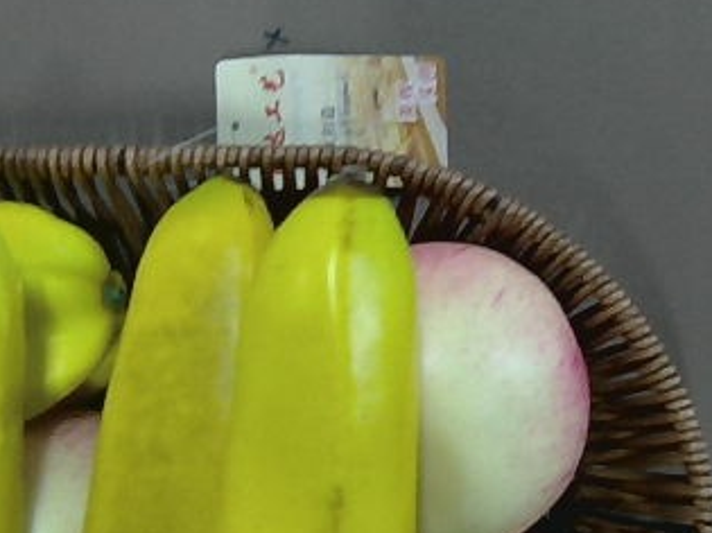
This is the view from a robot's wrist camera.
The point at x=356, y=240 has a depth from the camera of 23.0 cm.
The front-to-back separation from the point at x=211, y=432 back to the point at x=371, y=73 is 8.4 cm.
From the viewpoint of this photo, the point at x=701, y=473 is 28.0 cm away.
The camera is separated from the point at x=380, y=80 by 33.4 cm.
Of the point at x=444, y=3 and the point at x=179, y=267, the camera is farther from the point at x=444, y=3.
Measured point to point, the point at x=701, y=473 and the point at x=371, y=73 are 15.8 cm apart.
